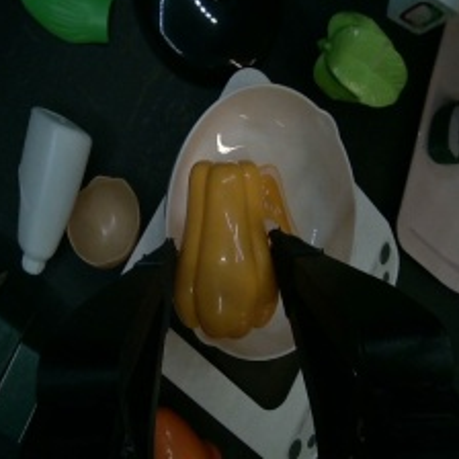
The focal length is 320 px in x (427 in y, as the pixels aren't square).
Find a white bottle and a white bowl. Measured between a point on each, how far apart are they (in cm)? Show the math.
White bottle: at (56, 152), depth ≈ 17.2 cm
White bowl: at (275, 123), depth ≈ 20.4 cm
Offset across the image ≈ 12.6 cm
Depth offset = 20.4 - 17.2 = 3.2 cm
Straight-line distance = √(offset across the image² + depth offset²) = √(12.6² + 3.2²) = 13.0 cm
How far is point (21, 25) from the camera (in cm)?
20.4
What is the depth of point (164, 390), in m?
0.228
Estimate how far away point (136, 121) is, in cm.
22.3
